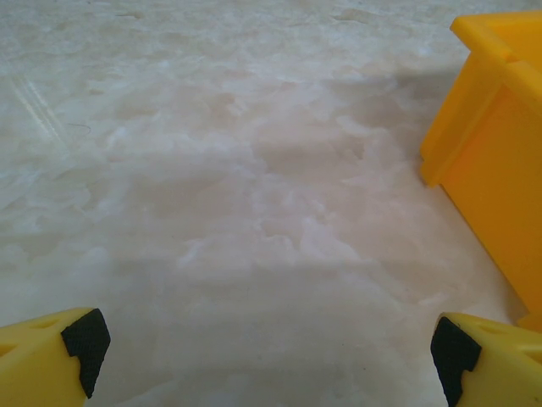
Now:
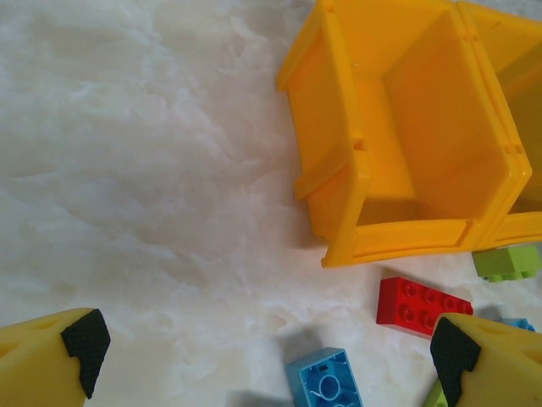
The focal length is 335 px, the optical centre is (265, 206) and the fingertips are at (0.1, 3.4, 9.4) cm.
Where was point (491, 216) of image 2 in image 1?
out of view
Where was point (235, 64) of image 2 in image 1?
[360, 170]
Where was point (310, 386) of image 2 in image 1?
out of view
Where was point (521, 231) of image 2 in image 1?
out of view
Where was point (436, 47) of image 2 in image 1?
out of view
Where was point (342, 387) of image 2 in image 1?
out of view
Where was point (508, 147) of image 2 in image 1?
out of view
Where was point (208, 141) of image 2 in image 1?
[360, 281]
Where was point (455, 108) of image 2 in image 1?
out of view
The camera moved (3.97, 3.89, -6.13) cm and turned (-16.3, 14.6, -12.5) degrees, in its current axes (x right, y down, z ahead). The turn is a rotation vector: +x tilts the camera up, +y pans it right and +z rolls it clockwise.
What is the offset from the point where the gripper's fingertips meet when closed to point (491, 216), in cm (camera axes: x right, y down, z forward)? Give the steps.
Same point in image 1: out of view, so can't triangulate
Estimated depth ~ 22.0 cm
Right of the camera ~ 15.1 cm
Down from the camera ~ 0.7 cm
Offset = (right, down, depth) - fingertips = (15.1, 0.7, 22.0) - (0.1, 3.4, 9.4) = (15.0, -2.7, 12.6) cm
Between the fingers? no
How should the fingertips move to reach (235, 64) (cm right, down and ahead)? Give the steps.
Same point in image 1: (360, 170)
Lens distortion: small
Corrected for the turn = (360, 170) rotated by (16.3, -14.6, 12.5) degrees = (292, 85)
Parallax in x = 292 - 235 = 57 px
Pixels from centre = 292 - 265 = 27 px
Depth = (focal length * move right - pixels from centre * move ahead) / parallax = (335 * 3.97 - 27 * (-6.13)) / 57 = (1329.95 - (-165.51)) / 57 = 1495.46 / 57 = 26.2 cm
Right of the camera = (x - centre x) * depth / focal length = (235 - 265) * 26.2 / 335 = -2.3 cm
Down from the camera = (y - centre y) * depth / focal length = (64 - 206) * 26.2 / 335 = -11.1 cm
Offset = (right, down, depth) - fingertips = (-2.3, -11.1, 26.2) - (0.1, 3.4, 9.4) = (-2.4, -14.5, 16.8) cm
Between the fingers? no
